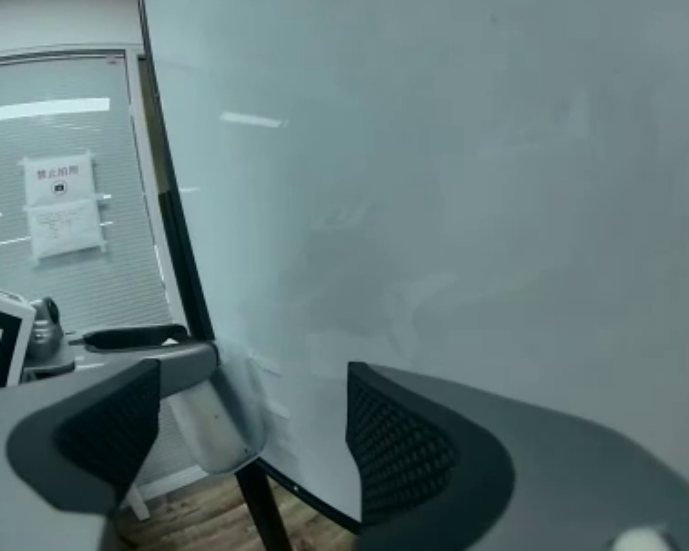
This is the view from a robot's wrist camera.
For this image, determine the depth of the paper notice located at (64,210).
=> 725 mm
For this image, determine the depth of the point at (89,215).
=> 811 mm
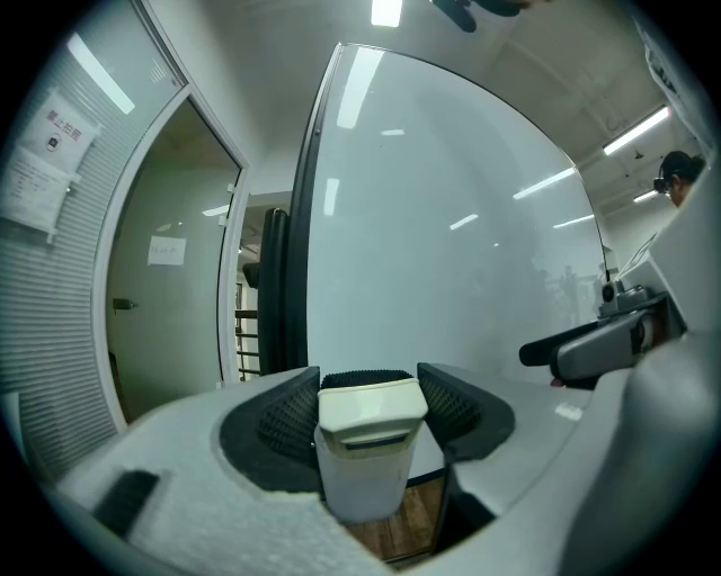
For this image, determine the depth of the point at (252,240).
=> 2719 mm
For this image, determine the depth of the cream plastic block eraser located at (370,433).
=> 60 mm
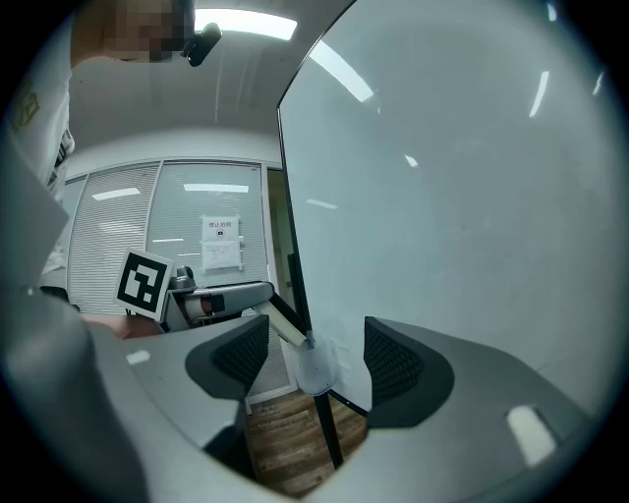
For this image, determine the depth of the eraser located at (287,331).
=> 190 mm
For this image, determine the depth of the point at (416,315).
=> 130 mm
